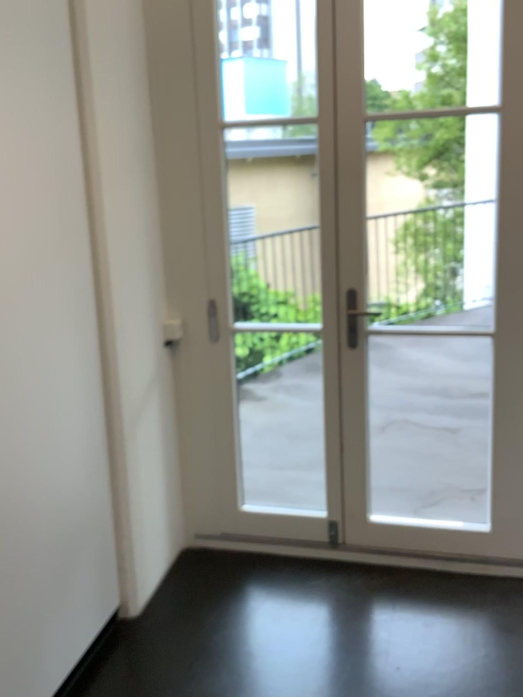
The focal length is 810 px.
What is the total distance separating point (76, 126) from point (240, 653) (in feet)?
5.87

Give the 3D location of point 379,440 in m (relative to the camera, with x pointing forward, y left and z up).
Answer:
(4.38, -0.63, -0.50)

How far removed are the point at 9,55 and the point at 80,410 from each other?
3.56 ft

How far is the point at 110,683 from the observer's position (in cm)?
257

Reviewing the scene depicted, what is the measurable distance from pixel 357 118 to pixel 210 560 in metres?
1.83

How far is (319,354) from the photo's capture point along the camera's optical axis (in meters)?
3.10

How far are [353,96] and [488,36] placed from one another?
485mm

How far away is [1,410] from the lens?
6.93ft

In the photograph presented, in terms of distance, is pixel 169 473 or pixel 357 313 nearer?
pixel 357 313

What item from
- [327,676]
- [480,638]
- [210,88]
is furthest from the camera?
[210,88]

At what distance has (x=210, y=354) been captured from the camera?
3.22m

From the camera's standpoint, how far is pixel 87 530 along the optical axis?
265 cm

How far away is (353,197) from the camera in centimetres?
295

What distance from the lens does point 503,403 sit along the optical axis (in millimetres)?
2961

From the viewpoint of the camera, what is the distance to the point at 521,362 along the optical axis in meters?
2.93

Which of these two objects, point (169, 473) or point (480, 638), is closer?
point (480, 638)

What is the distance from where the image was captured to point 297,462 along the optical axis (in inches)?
162

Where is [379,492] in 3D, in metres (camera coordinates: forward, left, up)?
(3.85, -0.56, -0.68)

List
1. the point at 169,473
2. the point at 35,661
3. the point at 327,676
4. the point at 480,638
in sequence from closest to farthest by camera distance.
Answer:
the point at 35,661, the point at 327,676, the point at 480,638, the point at 169,473

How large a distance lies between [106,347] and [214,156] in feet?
2.82

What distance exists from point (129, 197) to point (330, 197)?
0.73m

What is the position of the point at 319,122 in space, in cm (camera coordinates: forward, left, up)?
(289, -21, 81)
